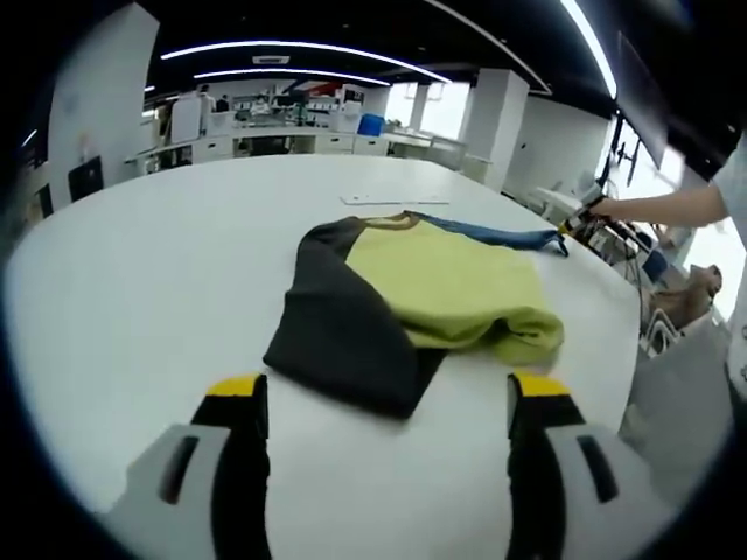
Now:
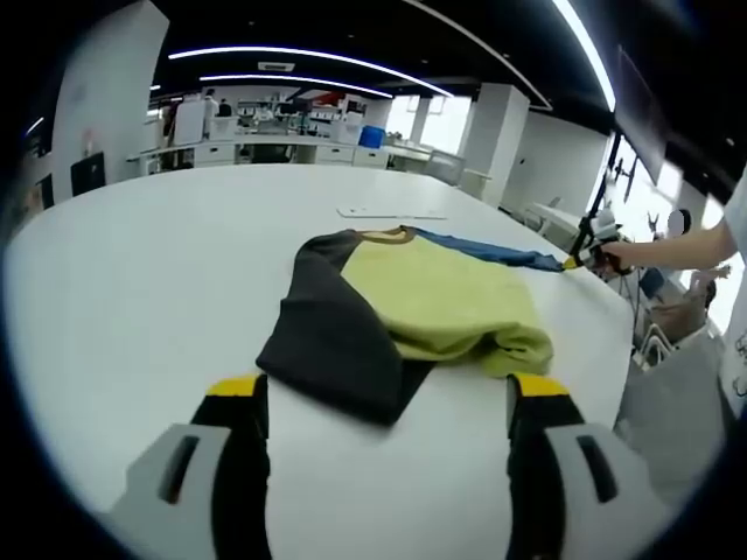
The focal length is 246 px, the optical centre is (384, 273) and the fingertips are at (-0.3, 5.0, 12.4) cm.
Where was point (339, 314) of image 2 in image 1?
[346, 304]
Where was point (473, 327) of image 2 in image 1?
[484, 312]
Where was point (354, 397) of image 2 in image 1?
[366, 390]
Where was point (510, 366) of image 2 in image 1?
[523, 352]
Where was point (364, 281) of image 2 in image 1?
[371, 269]
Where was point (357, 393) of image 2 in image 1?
[369, 386]
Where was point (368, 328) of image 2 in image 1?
[377, 317]
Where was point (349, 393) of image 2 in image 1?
[361, 386]
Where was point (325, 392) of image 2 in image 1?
[335, 387]
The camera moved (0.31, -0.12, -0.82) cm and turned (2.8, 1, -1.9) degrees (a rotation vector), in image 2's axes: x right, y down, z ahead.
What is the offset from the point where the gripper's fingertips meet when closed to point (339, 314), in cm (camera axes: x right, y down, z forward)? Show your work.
Match in image 1: (346, 304)
Lens distortion: small
With the camera's turn undone = (346, 304) rotated by (-2.8, -1, 1.9) degrees = (340, 315)
Disparity in x = 340 - 339 = 1 px, too small to triangulate
Depth by eye: about 21.9 cm
Right of the camera: about -4.2 cm
Down from the camera: about 3.7 cm
From the fingertips = (right, down, depth) - fingertips = (-4.2, 3.7, 21.9) - (-0.3, 5.0, 12.4) = (-3.9, -1.3, 9.5) cm
Is that point where the fingertips would close? no
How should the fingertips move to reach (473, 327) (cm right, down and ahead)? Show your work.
Match in image 1: (484, 312)
Lens distortion: small
With the camera's turn undone = (484, 312) rotated by (-2.8, -1, 1.9) degrees = (478, 327)
Disparity in x = 478 - 473 = 5 px, too small to triangulate
Depth by eye: about 21.3 cm
Right of the camera: about 8.1 cm
Down from the camera: about 5.0 cm
From the fingertips = (right, down, depth) - fingertips = (8.1, 5.0, 21.3) - (-0.3, 5.0, 12.4) = (8.4, 0.0, 8.9) cm
Is that point where the fingertips would close? no
